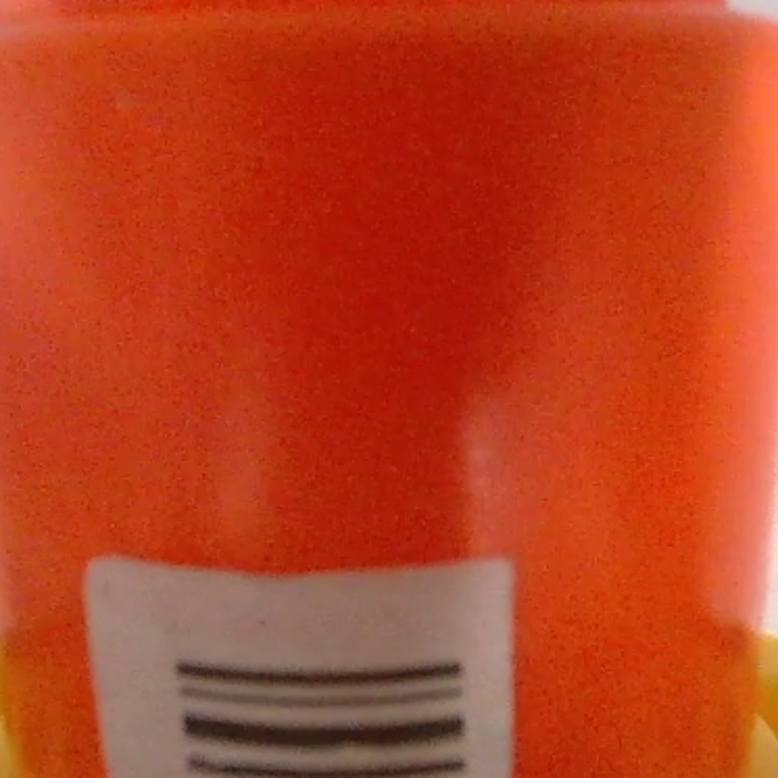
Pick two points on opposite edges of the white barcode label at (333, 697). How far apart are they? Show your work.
Physical span ≈ 2.6 cm
Edges: (96, 697), (512, 697)
Apparent span = 512 − 96 = 416 px
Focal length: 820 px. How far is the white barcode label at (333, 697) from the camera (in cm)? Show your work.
Depth = focal length × physical span ÷ apparent span = 820 × 2.6 ÷ 416 = 5.1 cm
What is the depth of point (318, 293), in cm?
4.5
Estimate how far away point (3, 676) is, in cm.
6.0
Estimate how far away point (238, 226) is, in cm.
4.4
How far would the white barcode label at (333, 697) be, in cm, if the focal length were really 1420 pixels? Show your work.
Depth = focal length × physical span ÷ apparent span = 1420 × 2.6 ÷ 416 = 8.9 cm
